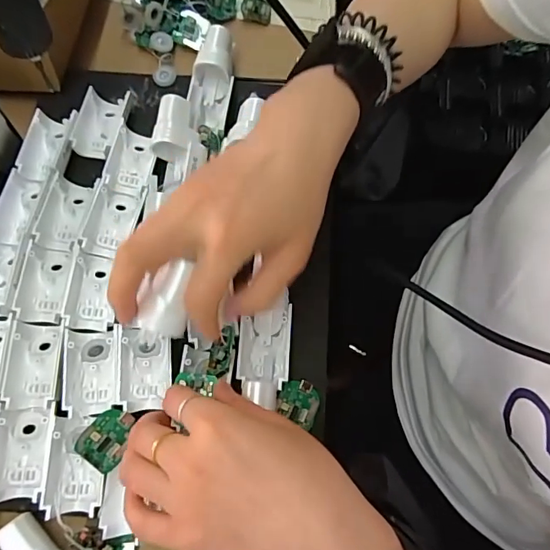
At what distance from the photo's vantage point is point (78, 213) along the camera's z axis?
0.36 m

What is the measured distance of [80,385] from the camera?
313 millimetres

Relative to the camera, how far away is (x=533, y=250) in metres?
0.27

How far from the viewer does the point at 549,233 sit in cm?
26.6

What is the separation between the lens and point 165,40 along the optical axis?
41.7cm

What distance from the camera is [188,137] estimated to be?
35.3 centimetres

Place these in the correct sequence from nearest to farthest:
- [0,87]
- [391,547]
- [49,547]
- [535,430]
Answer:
[391,547] → [535,430] → [49,547] → [0,87]

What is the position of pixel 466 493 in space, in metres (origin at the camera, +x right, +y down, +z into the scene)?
(0.161, 0.184, 0.397)

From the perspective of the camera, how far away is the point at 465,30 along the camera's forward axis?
349mm

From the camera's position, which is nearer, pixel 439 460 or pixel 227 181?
pixel 227 181

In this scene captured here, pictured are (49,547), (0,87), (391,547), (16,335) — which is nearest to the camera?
(391,547)

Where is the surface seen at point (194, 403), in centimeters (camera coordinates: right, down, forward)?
(-4.1, 6.5, 24.0)

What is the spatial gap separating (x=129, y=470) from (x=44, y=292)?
0.16 metres

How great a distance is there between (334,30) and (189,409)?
0.23 m

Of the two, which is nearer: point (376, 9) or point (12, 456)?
point (12, 456)

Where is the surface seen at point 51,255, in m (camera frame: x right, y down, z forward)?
(-0.165, -0.014, 0.348)

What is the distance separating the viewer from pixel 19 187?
1.175ft

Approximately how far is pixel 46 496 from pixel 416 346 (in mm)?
308

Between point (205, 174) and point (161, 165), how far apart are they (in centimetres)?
14.3

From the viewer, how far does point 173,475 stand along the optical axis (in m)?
0.23

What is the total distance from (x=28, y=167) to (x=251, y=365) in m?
0.23

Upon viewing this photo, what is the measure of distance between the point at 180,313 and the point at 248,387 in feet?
0.24

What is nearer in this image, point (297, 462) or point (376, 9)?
point (297, 462)
